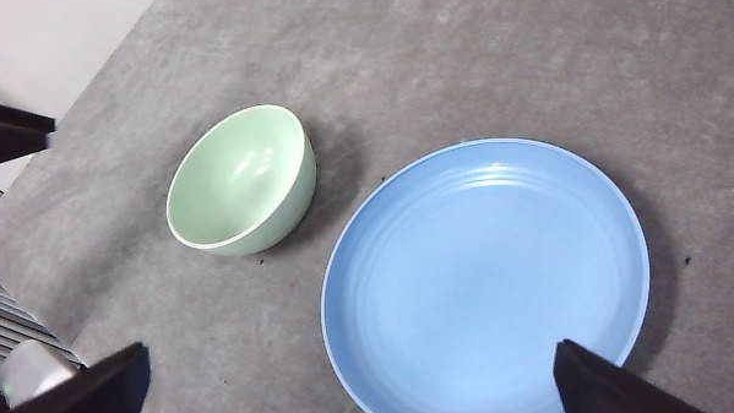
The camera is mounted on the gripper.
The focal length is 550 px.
Turned upside down by a half turn, would the image show the plate near [498, 249] in its left half?
yes
Where would the bowl near [242, 185] land, top or bottom, once the image is given a quarter-turn clockwise?
top
